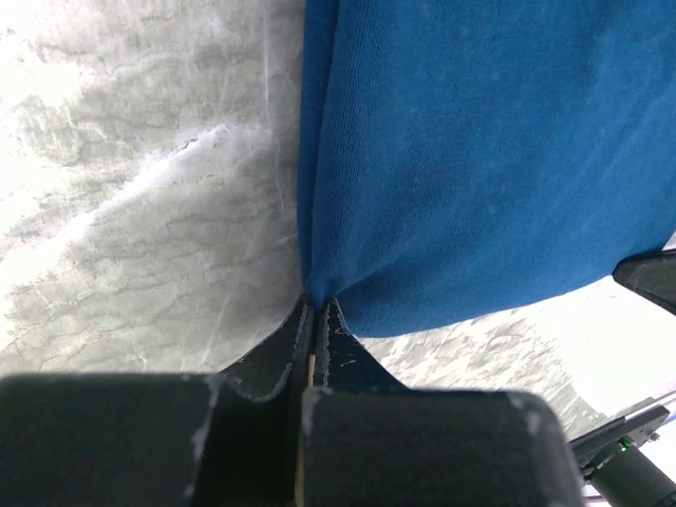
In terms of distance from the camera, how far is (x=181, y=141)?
10.5cm

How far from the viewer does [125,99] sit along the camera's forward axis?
0.10 m

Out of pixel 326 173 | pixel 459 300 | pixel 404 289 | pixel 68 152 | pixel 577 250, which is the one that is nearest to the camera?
pixel 68 152

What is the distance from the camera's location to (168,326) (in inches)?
5.24

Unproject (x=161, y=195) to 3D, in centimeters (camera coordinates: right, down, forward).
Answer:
(-4.7, -1.6, 11.0)

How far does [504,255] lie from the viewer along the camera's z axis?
0.580 ft

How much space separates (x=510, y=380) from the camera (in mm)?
266

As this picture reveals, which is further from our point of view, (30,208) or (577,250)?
(577,250)

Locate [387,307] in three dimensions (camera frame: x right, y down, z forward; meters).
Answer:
(0.020, 0.020, 0.162)

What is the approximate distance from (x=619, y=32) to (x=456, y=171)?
0.229 ft

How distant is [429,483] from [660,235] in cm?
25.5

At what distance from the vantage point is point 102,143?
97mm

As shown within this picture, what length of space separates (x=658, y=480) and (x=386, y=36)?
1.670 feet

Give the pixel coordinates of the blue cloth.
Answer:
(475, 158)

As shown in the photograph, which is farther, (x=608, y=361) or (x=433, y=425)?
(x=608, y=361)

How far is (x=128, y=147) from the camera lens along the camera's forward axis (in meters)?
0.10

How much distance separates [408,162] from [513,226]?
63 mm

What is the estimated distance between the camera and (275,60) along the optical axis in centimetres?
10.4
